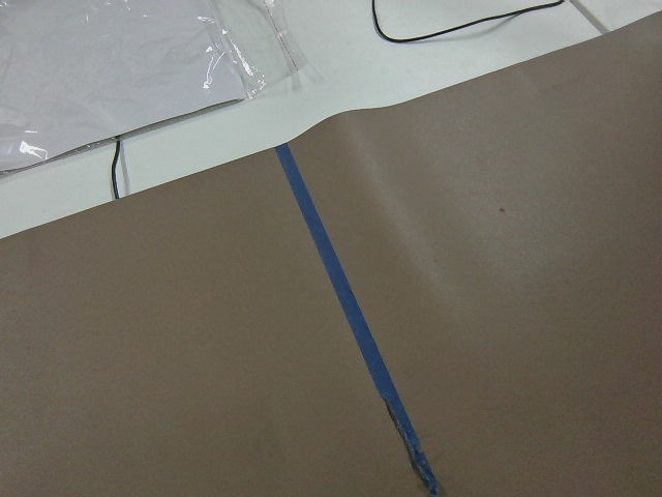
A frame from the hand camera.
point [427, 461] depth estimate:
0.258 m.
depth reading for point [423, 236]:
0.321 m.
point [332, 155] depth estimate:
0.357 m.
